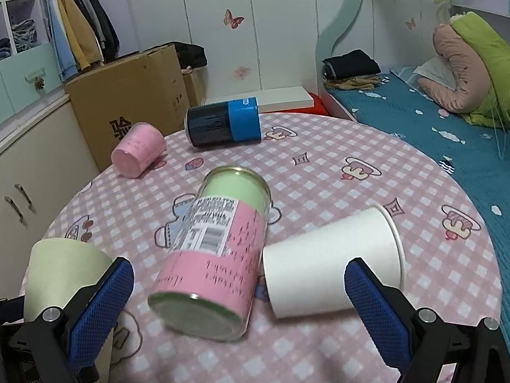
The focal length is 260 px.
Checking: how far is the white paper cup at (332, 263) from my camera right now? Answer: around 0.151 m
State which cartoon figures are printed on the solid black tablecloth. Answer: The tablecloth isn't black; it's pink and white checked.
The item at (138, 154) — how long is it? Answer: around 0.089 m
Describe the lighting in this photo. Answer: The room is lit by soft, fairly even indoor light.
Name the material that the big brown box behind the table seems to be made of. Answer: Cardboard
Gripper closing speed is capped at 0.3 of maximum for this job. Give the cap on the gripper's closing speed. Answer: 0.3 of maximum
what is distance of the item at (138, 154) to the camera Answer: around 0.365 m
